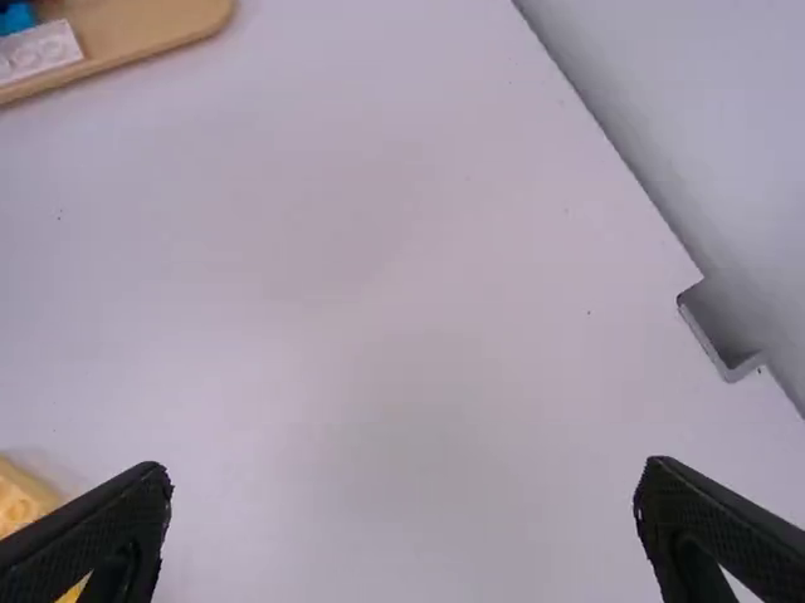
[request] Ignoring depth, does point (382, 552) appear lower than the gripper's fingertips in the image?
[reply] yes
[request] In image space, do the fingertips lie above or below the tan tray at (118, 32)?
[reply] below
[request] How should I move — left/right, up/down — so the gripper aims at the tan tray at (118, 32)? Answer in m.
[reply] 0.192 meters left and 0.096 meters up
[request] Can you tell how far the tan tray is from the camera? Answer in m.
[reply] 0.324 meters
